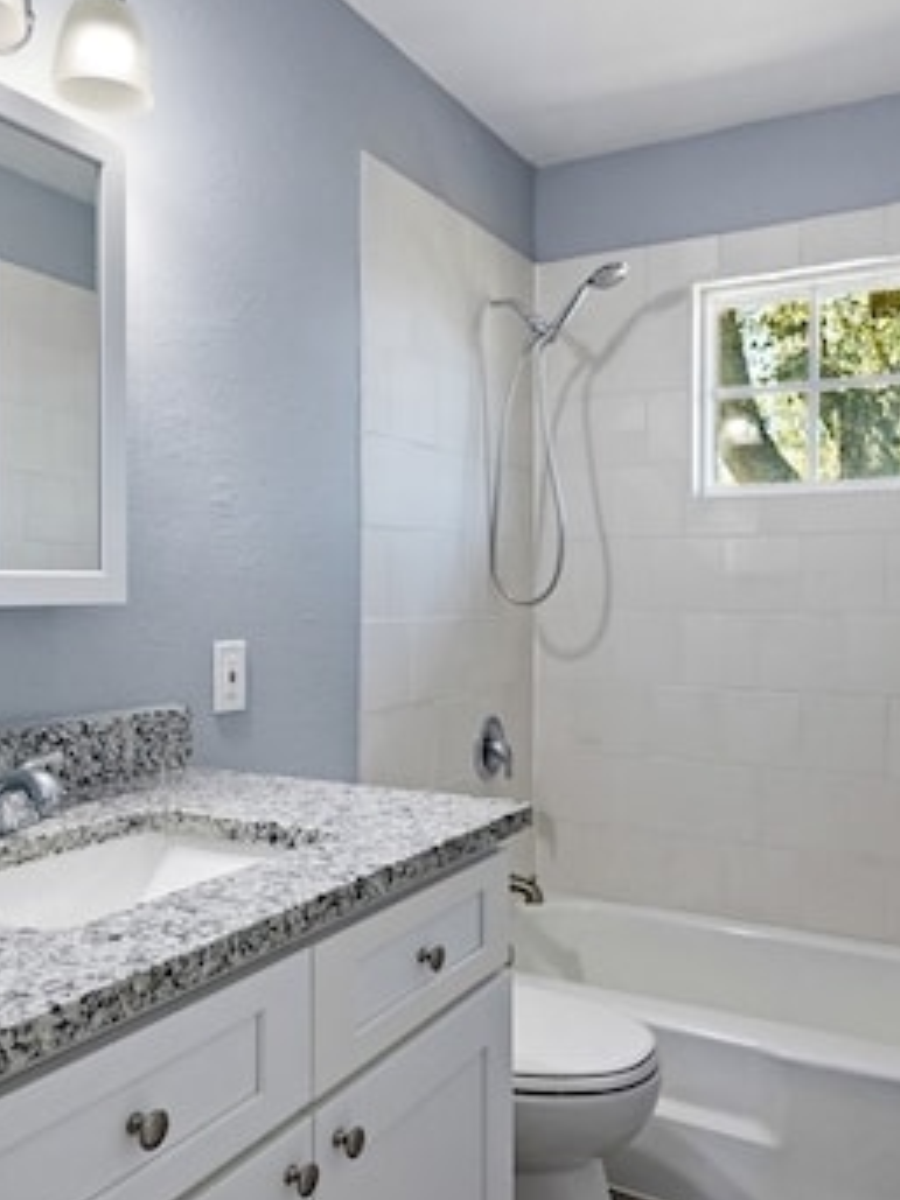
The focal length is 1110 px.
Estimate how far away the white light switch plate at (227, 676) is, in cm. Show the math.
Opposite edges: (230, 639), (230, 714)
Real size ≈ 13.0 cm
Size in the image = 714 - 639 = 75 px
Depth = focal length * real size / size in the image = 1110 * 13.0 / 75 = 192.4 cm
